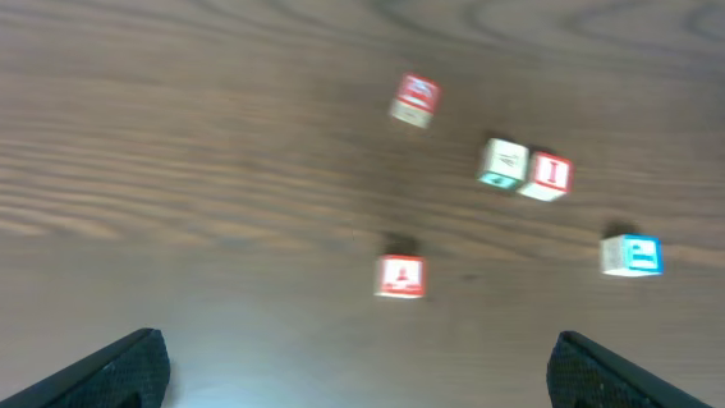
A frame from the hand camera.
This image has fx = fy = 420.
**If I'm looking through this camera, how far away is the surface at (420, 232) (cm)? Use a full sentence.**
The surface at (420, 232) lies at roughly 36.0 cm from the camera.

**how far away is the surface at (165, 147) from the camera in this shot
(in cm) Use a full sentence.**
The surface at (165, 147) appears at a camera distance of 35.8 cm.

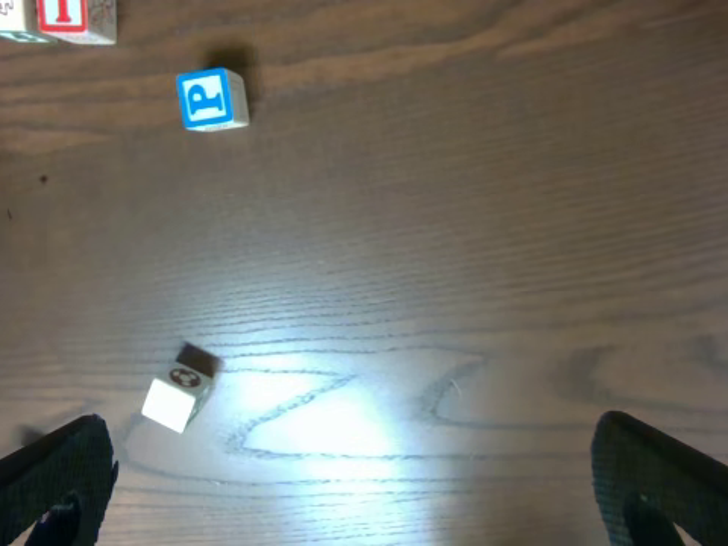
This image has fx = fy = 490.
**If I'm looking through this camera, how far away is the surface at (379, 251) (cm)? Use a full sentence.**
The surface at (379, 251) lies at roughly 31.1 cm from the camera.

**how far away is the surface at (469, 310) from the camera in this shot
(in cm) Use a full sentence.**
The surface at (469, 310) appears at a camera distance of 31.5 cm.

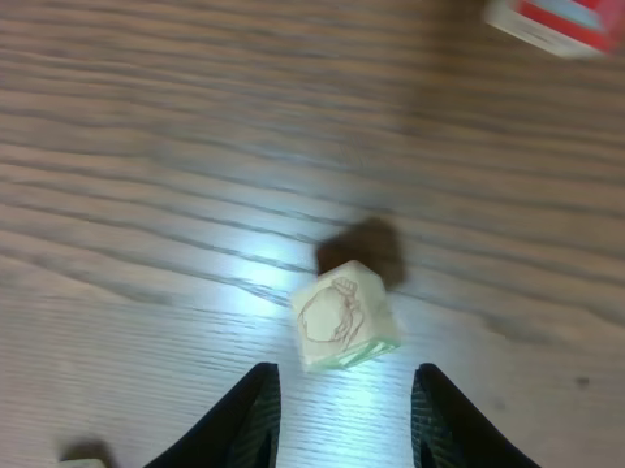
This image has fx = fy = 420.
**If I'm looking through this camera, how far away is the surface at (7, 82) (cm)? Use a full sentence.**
The surface at (7, 82) lies at roughly 18.0 cm from the camera.

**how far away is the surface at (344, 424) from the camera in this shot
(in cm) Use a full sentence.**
The surface at (344, 424) appears at a camera distance of 21.3 cm.

